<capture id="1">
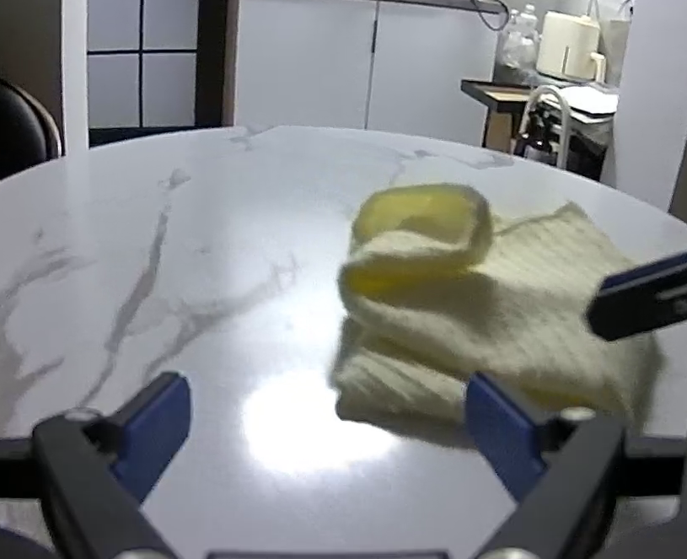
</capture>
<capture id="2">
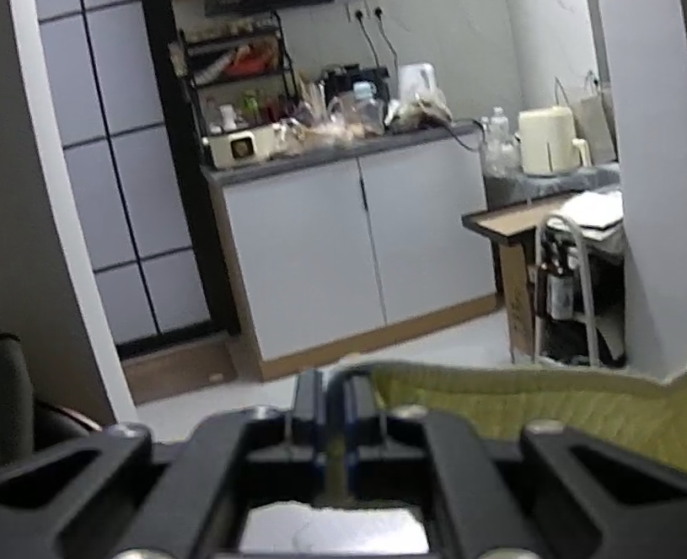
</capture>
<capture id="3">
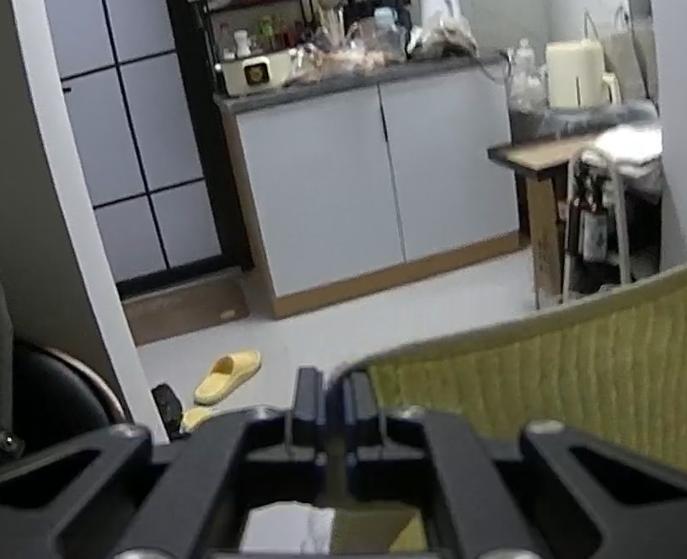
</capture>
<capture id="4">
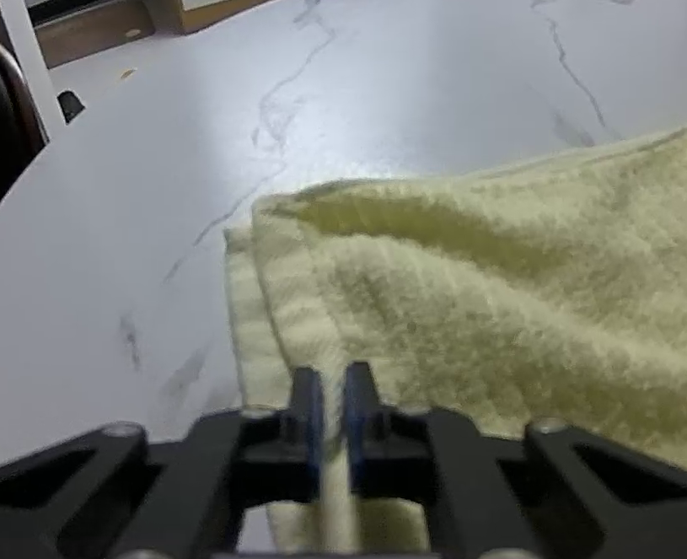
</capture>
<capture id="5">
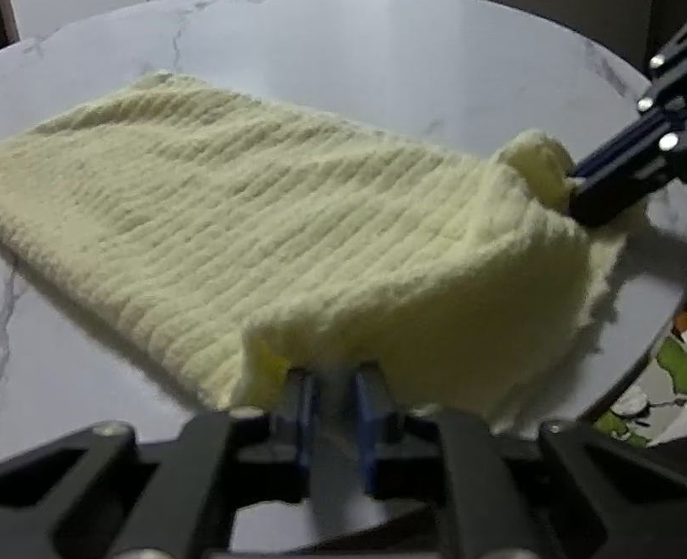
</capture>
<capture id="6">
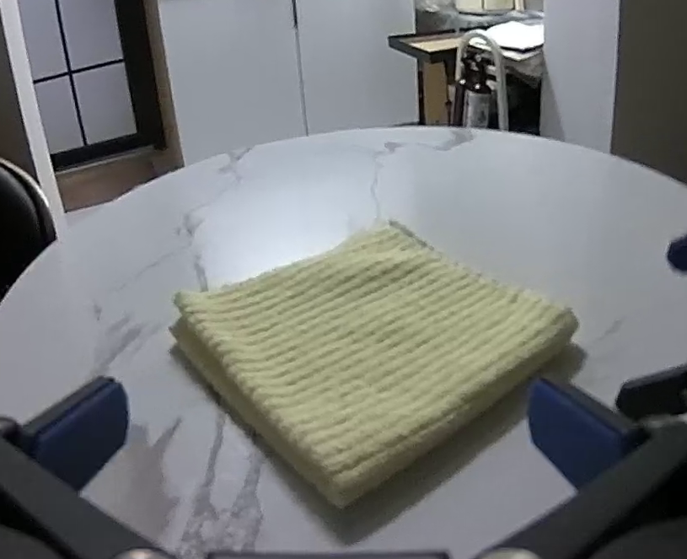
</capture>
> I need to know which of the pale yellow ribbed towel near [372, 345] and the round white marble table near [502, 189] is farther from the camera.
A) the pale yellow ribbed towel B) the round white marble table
B
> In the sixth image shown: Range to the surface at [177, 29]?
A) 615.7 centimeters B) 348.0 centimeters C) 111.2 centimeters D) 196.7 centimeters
D
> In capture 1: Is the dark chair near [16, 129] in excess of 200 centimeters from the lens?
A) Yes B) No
B
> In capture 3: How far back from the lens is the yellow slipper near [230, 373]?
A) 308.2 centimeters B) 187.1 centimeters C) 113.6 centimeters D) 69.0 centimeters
B
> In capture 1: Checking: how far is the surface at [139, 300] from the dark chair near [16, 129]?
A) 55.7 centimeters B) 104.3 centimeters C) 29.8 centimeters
A
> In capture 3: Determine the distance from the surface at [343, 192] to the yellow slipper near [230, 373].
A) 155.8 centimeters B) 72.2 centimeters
B
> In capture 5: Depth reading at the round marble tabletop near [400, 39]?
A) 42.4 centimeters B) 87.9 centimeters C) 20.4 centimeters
A
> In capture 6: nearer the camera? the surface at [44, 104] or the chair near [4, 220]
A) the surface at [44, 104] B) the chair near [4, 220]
B
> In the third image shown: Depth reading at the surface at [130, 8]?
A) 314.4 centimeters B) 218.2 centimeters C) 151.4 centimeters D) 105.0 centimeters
B
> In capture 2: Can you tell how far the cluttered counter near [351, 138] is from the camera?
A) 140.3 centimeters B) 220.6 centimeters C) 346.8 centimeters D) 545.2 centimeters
B
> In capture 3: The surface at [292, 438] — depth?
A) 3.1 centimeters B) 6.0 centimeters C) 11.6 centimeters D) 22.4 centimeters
C
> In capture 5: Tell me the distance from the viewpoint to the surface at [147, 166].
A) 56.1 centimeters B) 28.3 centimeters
B
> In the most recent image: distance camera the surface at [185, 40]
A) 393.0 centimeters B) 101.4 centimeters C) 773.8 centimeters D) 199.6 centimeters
D
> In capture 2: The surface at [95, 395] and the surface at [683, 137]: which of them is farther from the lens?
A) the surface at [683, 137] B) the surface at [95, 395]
A
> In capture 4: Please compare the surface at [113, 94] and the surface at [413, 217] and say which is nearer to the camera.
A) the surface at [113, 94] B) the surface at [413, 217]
B
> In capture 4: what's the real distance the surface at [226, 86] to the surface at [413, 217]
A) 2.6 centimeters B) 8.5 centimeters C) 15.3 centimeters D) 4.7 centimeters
C
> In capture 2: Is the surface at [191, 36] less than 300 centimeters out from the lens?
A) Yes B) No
A
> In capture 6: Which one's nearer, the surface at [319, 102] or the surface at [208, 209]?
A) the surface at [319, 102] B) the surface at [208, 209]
B
